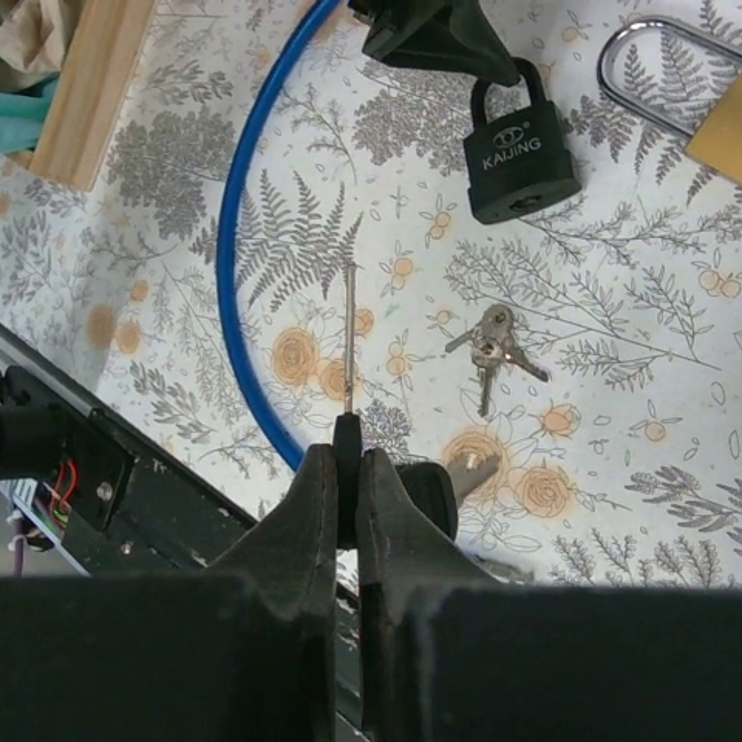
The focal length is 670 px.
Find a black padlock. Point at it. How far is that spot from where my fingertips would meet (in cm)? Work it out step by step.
Where the fingertips would meet: pixel (352, 461), depth ≈ 14.9 cm
Black padlock: pixel (515, 147), depth ≈ 34.9 cm
Forward = object depth - fingertip depth = 34.9 - 14.9 = 20.0 cm
Right of the fingertips ≈ 8.4 cm
Down from the fingertips ≈ -13.9 cm
Total distance = sqrt(forward^2 + right^2 + down^2) = sqrt(20.0^2 + 8.4^2 + (-13.9)^2) = 25.8 cm
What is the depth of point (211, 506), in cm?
48.5
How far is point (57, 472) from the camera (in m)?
0.566
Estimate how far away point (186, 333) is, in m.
0.513
